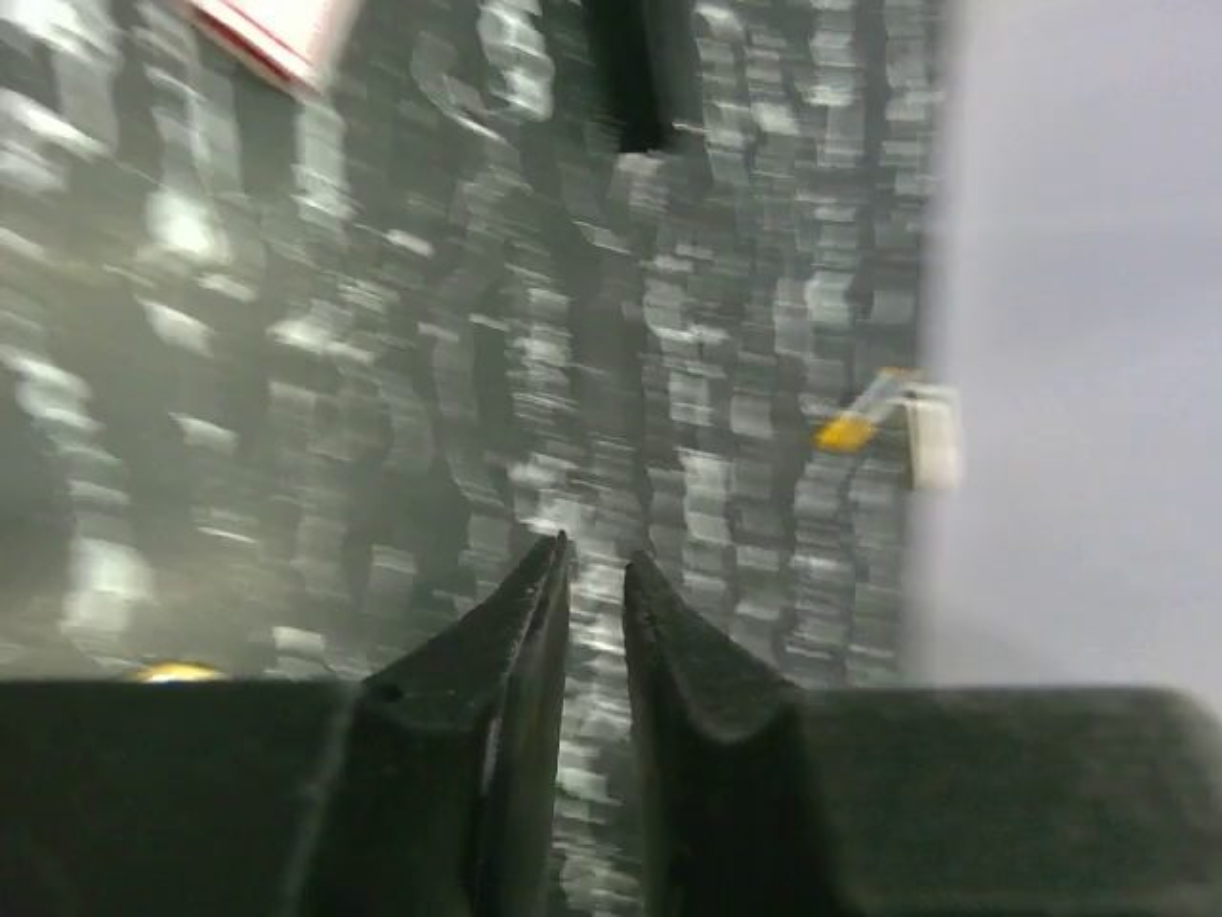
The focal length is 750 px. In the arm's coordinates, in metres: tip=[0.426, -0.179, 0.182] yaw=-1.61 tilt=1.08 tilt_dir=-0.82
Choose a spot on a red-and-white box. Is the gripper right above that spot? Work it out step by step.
Red-and-white box: at (291, 39)
Where the gripper would land: (209, 462)
Error right in the picture ≈ 0.031 m
Error up in the picture ≈ 0.132 m
Picture right, in the arm's axes = (cos(yaw), sin(yaw)) = (cos(-1.61), sin(-1.61)) = (-0.039, -0.999)
Picture up, in the arm's axes = (-sin(yaw), cos(yaw)) = (0.999, -0.039)
Move = error right × picture right + error up × picture up = 0.031 × (-0.039, -0.999) + 0.132 × (0.999, -0.039) = (0.131, -0.036) m
New position = tip + move = (0.426, -0.179) + (0.131, -0.036) = (0.557, -0.215) m
Length of the move = √(0.131² + (-0.036)²) = 0.136 m
Lined up (within 0.02 m)? 0.136 ≥ 0.02, so no
